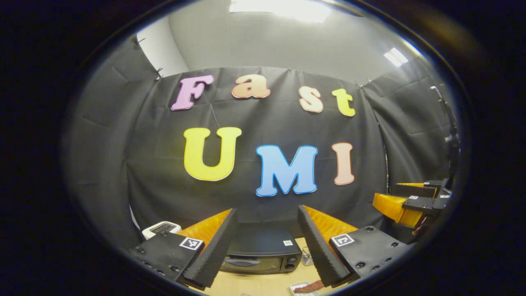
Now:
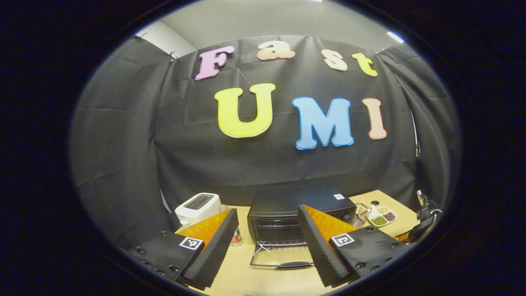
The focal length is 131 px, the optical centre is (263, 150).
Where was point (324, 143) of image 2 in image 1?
[285, 191]
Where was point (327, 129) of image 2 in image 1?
[289, 178]
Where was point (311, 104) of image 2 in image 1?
[275, 153]
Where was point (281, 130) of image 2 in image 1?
[243, 176]
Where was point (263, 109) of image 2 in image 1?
[226, 156]
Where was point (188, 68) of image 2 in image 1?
[168, 93]
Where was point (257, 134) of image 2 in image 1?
[218, 179]
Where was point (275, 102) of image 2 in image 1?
[240, 147]
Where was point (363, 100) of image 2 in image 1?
[333, 146]
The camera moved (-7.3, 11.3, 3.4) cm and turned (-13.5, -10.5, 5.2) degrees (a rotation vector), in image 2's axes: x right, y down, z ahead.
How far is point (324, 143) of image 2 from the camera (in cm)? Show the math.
Same point in image 1: (285, 191)
Lens distortion: too large to triangulate
Depth ≈ 66.5 cm
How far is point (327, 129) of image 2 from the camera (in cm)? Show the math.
Same point in image 1: (289, 178)
Lens distortion: too large to triangulate
Depth ≈ 65.1 cm
